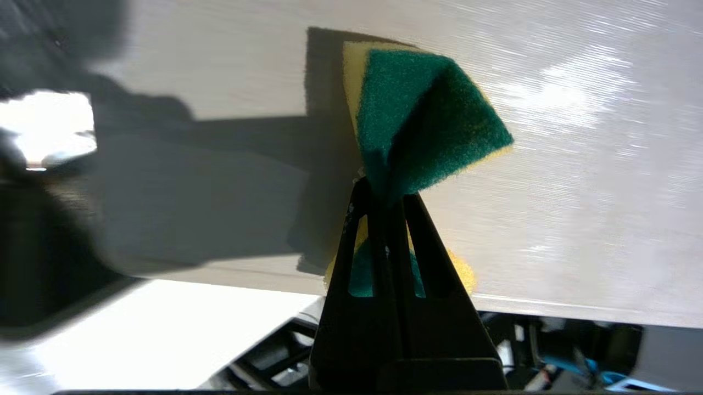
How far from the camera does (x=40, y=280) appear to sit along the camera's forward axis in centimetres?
20.9

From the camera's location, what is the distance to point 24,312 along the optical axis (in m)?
0.193

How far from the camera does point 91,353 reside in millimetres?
201

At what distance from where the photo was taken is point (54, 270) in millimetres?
216

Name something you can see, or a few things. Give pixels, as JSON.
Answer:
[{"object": "board", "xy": [577, 165]}, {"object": "sponge", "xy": [422, 125]}]

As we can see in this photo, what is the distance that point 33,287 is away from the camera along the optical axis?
8.09 inches

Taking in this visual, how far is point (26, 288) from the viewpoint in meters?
0.204

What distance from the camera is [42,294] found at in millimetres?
202
